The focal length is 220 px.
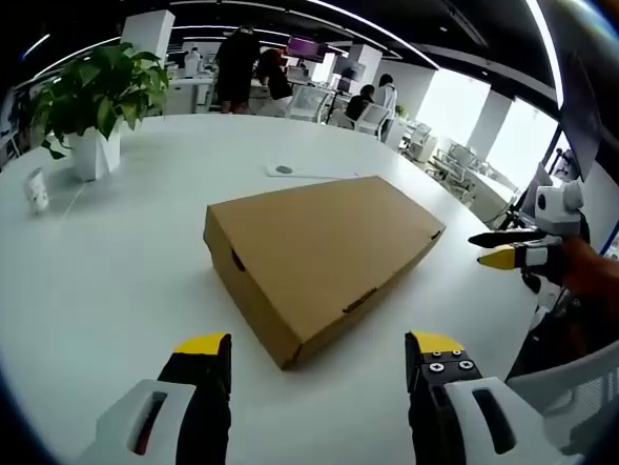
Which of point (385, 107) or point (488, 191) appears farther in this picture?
point (385, 107)

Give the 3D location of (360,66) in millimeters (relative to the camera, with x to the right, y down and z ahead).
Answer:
(894, -3042, 3159)

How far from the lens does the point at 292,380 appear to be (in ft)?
0.58

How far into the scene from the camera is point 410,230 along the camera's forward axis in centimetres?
25.7

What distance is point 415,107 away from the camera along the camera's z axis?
4.80 metres

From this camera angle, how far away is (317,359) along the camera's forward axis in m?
0.20

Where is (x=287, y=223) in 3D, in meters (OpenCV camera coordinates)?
(-0.021, -0.008, 0.208)

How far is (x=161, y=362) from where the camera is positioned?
14.9 cm

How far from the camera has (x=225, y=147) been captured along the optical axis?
534 mm

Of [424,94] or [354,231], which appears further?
[424,94]

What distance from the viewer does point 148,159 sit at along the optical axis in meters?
0.41

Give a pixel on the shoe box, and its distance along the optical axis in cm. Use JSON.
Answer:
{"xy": [323, 263], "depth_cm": 18.1}

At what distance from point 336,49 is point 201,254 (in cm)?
753.4

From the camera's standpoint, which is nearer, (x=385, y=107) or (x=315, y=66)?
(x=385, y=107)

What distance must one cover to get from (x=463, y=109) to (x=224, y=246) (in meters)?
5.93

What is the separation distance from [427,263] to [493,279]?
226mm

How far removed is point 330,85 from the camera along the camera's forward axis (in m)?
3.87

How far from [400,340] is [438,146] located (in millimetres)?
5625

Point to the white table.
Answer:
[102,291]
